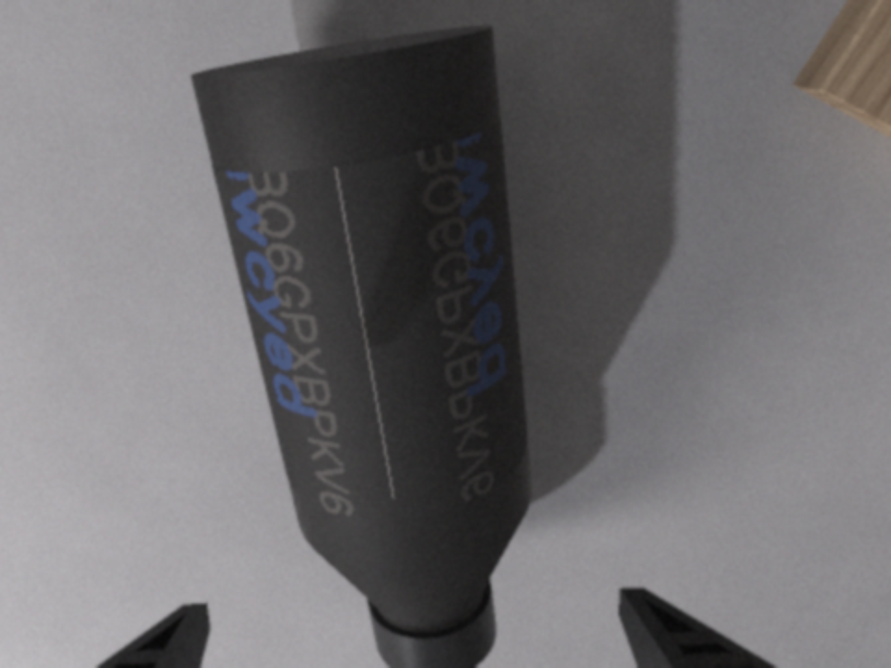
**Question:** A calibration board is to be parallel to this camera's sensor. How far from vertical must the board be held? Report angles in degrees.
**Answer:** Approx. 66 deg

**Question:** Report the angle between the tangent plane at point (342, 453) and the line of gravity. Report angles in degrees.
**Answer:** Approx. 69 deg

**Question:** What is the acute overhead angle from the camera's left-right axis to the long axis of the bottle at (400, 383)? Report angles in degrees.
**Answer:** Approx. 83 deg

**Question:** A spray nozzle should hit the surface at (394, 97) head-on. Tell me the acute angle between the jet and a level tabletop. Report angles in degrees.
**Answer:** Approx. 69 deg

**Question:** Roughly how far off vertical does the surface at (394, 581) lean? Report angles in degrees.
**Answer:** Approx. 63 deg

